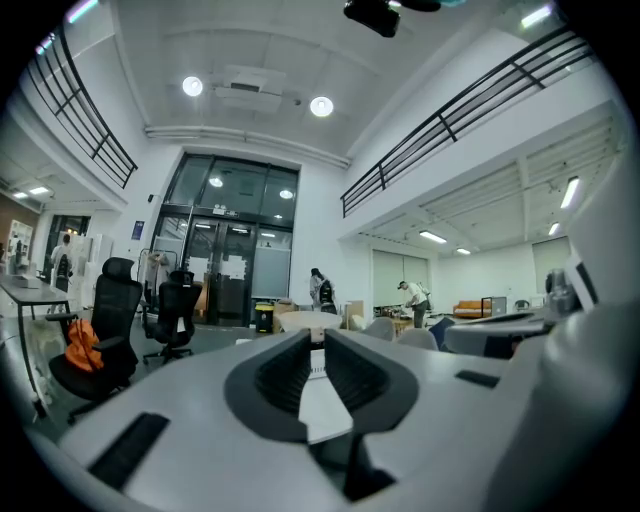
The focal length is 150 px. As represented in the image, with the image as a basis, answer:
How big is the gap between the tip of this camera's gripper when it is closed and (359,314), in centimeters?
406.1

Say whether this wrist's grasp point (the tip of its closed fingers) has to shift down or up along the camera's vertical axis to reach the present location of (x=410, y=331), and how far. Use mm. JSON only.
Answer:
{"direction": "down", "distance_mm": 532}

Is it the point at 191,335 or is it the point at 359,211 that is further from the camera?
the point at 359,211

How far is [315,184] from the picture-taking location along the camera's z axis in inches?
155.51

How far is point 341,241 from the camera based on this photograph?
12.895 feet

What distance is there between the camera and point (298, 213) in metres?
3.638

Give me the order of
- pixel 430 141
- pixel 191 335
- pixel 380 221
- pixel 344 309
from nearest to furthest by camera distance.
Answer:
pixel 191 335
pixel 430 141
pixel 380 221
pixel 344 309

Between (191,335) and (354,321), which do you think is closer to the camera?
(191,335)

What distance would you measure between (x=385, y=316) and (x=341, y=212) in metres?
3.255

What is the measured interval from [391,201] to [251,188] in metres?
3.386

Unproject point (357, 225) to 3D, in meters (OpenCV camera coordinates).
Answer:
(0.850, -0.655, 3.171)

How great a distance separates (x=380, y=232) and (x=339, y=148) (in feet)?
9.617

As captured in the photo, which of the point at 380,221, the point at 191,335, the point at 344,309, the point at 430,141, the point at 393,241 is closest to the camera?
the point at 191,335

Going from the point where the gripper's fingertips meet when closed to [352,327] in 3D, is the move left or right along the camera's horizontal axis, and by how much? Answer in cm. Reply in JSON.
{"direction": "right", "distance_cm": 76.2}

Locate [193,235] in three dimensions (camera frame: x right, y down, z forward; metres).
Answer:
(-2.898, -0.472, 2.920)

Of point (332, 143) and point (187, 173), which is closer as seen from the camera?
point (187, 173)

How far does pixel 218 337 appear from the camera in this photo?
7.425 ft

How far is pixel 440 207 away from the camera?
2.302m

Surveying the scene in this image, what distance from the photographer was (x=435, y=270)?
5.302 metres

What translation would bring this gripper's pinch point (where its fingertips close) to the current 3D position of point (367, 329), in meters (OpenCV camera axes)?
(0.508, 0.720, 1.337)

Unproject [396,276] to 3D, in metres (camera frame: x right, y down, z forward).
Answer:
(2.569, 0.683, 4.609)

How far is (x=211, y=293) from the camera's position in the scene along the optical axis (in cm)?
289.0

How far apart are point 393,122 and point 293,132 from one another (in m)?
2.698

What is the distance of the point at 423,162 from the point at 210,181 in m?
4.706

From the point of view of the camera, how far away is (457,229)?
3.019m

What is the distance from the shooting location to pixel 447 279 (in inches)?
194.06

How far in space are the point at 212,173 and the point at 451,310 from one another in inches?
363.34
